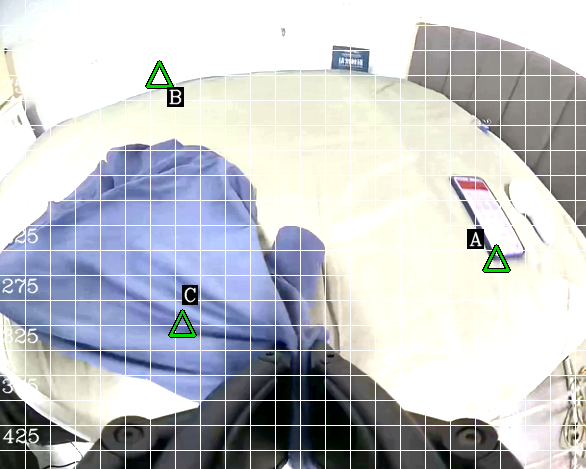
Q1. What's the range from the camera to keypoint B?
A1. 837 mm

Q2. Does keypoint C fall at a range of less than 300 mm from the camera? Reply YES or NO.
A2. YES

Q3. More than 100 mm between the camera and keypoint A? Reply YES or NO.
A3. YES

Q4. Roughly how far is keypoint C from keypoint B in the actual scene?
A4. 1204 mm

